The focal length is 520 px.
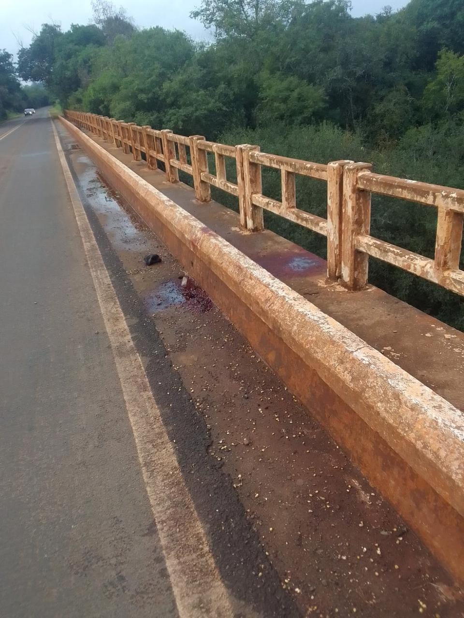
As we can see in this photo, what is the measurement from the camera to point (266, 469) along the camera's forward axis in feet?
10.1

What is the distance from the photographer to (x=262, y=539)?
262 centimetres

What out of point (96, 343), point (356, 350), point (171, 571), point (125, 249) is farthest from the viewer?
point (125, 249)

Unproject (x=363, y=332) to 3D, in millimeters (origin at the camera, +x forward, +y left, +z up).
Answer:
(3717, -933, -169)

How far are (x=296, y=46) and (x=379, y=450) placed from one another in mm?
32684

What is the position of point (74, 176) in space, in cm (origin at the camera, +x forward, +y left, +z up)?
(1580, 475, 399)

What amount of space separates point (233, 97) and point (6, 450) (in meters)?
28.2

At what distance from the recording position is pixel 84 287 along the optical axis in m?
6.29

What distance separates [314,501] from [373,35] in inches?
1411

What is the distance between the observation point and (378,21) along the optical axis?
3944cm

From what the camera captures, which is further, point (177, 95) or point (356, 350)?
point (177, 95)

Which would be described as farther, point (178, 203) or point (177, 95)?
point (177, 95)

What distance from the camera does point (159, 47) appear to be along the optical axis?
2733 cm

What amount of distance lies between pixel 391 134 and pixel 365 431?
31.1 m

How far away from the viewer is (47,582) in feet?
8.08

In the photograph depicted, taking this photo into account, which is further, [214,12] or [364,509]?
[214,12]

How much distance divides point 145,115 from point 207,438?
2489cm

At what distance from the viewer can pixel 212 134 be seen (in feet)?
89.5

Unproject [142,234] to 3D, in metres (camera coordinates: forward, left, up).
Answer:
(8.36, 1.43, 1.19)

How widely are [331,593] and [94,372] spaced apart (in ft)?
8.62

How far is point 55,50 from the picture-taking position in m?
70.1

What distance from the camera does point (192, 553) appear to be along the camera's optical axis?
8.43 ft

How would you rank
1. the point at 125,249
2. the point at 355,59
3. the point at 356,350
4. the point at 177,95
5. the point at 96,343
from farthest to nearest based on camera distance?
1. the point at 355,59
2. the point at 177,95
3. the point at 125,249
4. the point at 96,343
5. the point at 356,350
